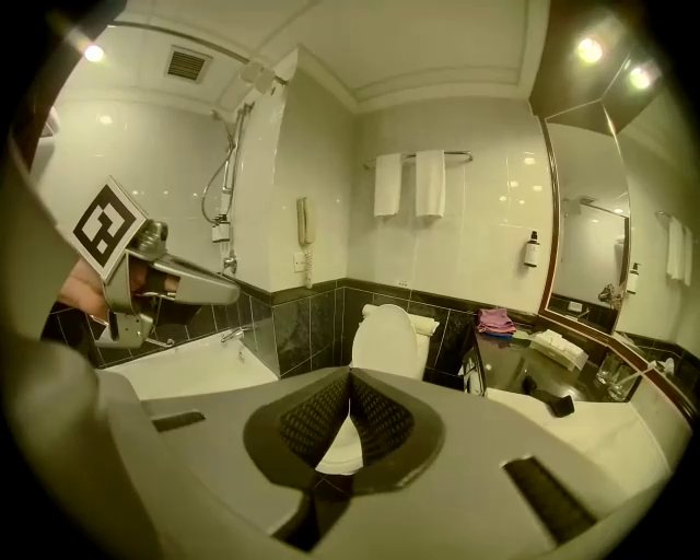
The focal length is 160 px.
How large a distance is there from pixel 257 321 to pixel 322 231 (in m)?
0.606

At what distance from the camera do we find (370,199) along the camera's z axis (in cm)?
96.4

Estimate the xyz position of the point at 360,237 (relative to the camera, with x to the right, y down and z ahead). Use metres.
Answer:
(0.060, -0.313, 1.048)

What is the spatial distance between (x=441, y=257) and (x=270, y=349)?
3.353 feet

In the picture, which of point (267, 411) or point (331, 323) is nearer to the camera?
point (267, 411)

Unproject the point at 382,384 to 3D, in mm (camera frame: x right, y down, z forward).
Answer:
(17, 55, 83)

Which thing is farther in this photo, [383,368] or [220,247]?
[220,247]

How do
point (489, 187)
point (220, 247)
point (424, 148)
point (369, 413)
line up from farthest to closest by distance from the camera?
point (220, 247)
point (424, 148)
point (489, 187)
point (369, 413)

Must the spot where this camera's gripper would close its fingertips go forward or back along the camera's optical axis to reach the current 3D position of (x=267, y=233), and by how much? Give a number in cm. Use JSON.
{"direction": "forward", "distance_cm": 53.0}

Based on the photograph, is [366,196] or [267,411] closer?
[267,411]

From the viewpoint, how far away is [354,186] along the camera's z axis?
100.6 centimetres

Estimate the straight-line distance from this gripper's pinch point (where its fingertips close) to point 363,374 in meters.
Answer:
0.018

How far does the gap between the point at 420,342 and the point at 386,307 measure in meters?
0.256

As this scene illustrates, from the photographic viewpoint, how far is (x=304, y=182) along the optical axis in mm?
709

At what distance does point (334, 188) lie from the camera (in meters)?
0.890

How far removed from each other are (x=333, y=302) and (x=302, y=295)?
28.3 centimetres

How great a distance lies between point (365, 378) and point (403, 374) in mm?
803

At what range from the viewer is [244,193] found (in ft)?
2.370

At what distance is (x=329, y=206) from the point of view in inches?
35.13

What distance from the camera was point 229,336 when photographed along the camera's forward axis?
0.957m

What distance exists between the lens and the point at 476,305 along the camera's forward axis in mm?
738

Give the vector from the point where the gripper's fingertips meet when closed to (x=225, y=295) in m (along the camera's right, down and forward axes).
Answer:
(-0.139, -0.041, 0.059)

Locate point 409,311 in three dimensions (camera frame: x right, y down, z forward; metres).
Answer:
(0.348, 0.151, 0.947)

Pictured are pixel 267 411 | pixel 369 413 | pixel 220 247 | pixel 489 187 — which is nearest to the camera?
pixel 267 411

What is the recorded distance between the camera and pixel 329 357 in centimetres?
116.9

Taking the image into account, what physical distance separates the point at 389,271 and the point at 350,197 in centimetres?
56.9

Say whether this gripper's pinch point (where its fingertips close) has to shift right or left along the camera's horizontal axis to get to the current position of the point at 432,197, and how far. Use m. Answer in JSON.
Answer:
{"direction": "right", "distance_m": 0.395}
